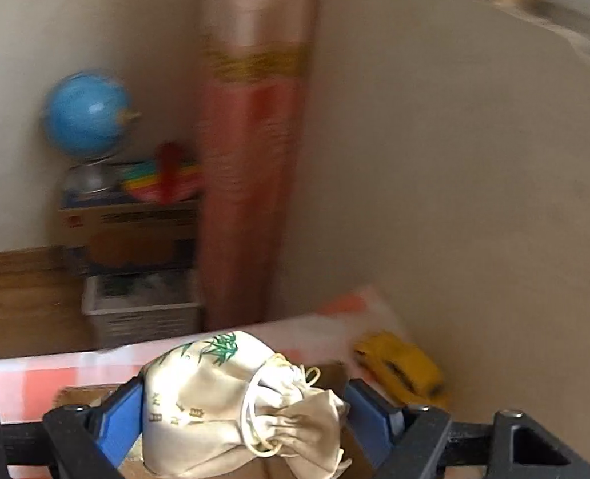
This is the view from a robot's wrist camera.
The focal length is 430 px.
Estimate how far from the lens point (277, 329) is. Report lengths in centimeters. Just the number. 44.0
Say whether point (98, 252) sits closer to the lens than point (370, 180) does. no
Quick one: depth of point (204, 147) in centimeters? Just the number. 80.4
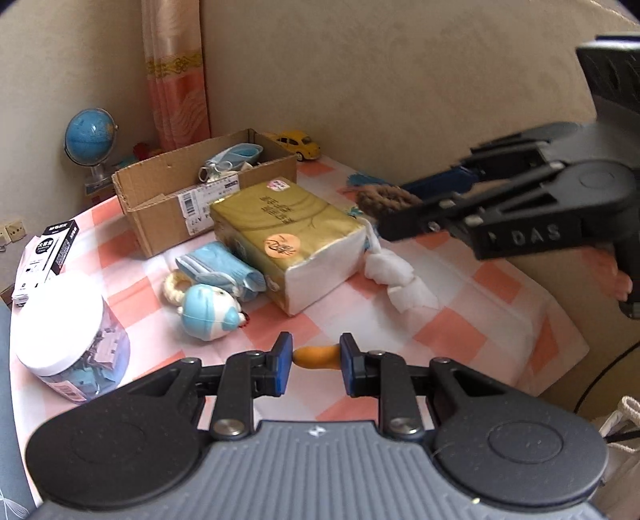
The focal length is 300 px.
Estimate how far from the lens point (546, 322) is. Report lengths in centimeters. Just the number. 26.6
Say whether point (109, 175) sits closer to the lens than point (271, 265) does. no
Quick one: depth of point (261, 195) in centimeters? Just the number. 29.5
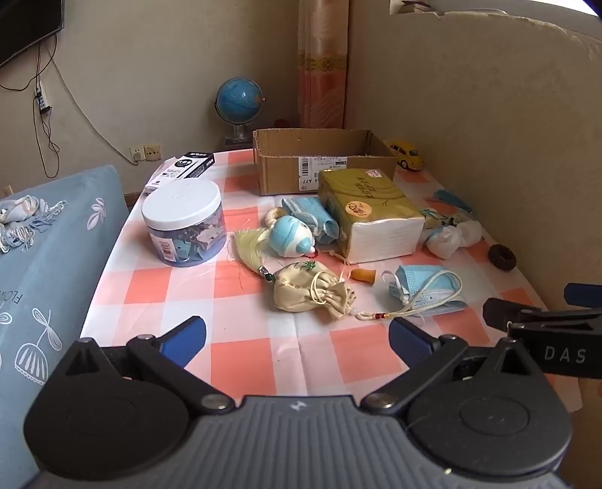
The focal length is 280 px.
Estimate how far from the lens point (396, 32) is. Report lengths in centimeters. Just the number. 50.5
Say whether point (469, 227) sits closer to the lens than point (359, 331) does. no
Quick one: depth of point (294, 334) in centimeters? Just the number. 25.0
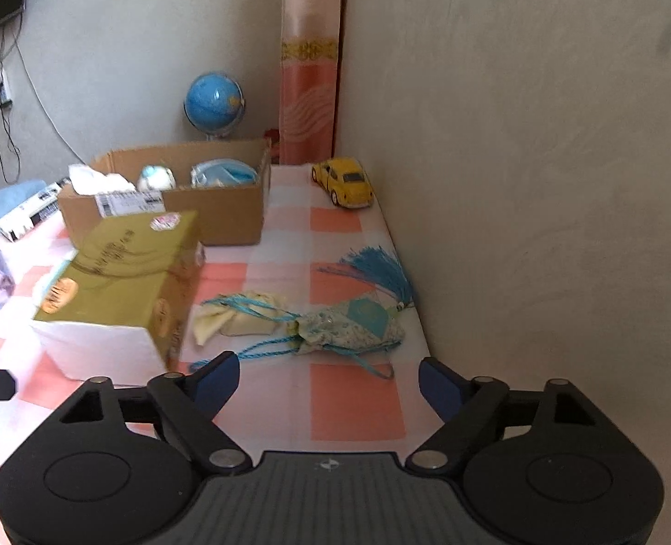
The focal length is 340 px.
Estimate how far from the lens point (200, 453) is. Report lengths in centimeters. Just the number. 5.4
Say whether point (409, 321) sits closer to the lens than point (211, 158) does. yes
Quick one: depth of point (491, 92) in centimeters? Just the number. 15.8
